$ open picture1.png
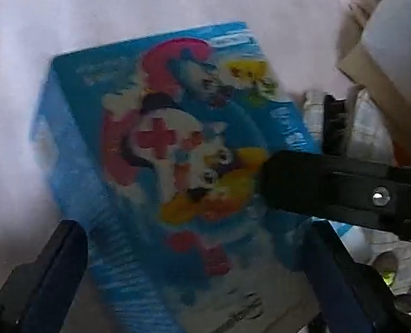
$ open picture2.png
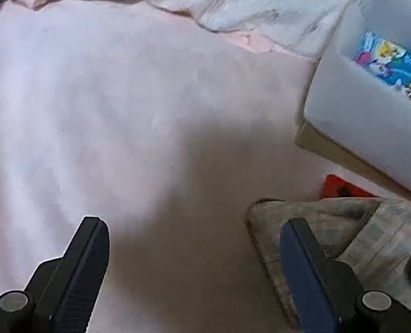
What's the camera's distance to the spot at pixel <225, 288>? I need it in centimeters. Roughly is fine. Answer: I'd say 22 cm.
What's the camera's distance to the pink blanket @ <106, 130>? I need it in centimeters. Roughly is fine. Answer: 25 cm, roughly.
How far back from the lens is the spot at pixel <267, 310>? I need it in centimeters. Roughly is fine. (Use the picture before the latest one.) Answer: It's 11 cm away.
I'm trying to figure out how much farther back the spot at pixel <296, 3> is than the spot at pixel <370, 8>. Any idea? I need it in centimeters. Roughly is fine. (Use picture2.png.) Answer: Depth difference is 5 cm.
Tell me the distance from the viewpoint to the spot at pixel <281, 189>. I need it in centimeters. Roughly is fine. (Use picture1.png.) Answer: Looks like 12 cm.
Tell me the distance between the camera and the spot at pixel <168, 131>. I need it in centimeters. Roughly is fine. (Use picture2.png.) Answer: It's roughly 26 cm from the lens.
